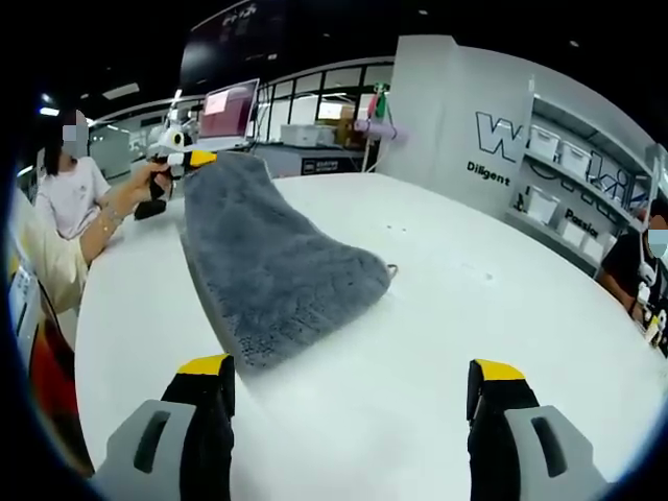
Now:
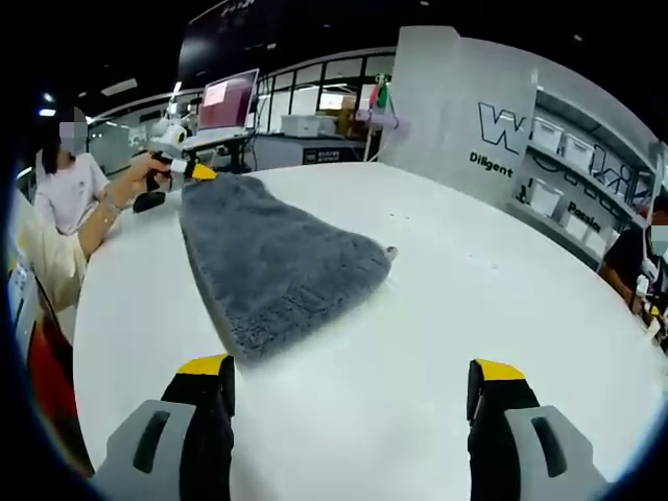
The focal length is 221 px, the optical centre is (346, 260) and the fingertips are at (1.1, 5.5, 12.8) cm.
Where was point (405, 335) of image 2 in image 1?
[405, 349]
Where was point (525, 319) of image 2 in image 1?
[523, 329]
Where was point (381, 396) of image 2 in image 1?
[381, 408]
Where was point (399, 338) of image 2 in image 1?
[399, 352]
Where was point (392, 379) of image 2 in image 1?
[392, 392]
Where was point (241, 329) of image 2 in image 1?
[252, 350]
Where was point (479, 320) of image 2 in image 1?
[477, 332]
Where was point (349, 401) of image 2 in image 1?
[349, 414]
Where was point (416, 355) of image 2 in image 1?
[416, 368]
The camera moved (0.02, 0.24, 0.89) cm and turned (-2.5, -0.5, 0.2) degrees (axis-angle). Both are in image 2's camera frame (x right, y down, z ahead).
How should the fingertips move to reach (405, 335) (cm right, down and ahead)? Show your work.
In image 1: (405, 349)
Lens distortion: small
Corrected for the turn = (405, 349) rotated by (2.5, 0.5, -0.2) degrees = (406, 338)
Shift in y = 338 − 335 = 3 px, too small to triangulate
Depth by eye ≈ 20.1 cm
Right of the camera ≈ 5.8 cm
Down from the camera ≈ 7.3 cm
Offset = (right, down, depth) − fingertips = (5.8, 7.3, 20.1) − (1.1, 5.5, 12.8) = (4.7, 1.8, 7.3) cm
Between the fingers? no
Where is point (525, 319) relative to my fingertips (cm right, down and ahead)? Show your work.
In image 1: (523, 329)
Lens distortion: too large to triangulate
Depth by eye ≈ 22.9 cm
Right of the camera ≈ 25.5 cm
Down from the camera ≈ 8.5 cm
Offset = (right, down, depth) − fingertips = (25.5, 8.5, 22.9) − (1.1, 5.5, 12.8) = (24.4, 3.0, 10.1) cm
Between the fingers? no
